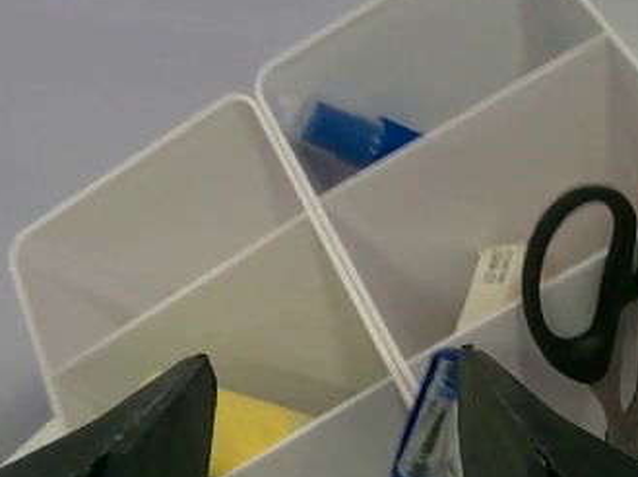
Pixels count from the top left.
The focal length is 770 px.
On which side of the gripper's jaws does the blue pen @ x=419, y=472 appear in the photo, left or right? right
In this photo, which way must the blue pen @ x=419, y=472 travel vertically to reach the white organiser box @ x=320, y=286: up or down? up
Which horizontal direction does the blue pen @ x=419, y=472 take toward the white organiser box @ x=320, y=286 in this image, right or left? left
